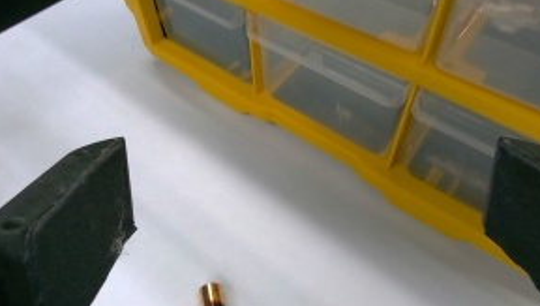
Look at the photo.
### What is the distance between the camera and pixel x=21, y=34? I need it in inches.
17.1 inches.

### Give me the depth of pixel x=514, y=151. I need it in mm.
87 millimeters.

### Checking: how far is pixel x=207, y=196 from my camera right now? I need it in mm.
309 millimeters.

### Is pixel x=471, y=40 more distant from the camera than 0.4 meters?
Nope.

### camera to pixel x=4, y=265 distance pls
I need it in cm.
6.2 centimeters.

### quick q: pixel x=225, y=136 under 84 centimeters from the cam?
Yep.

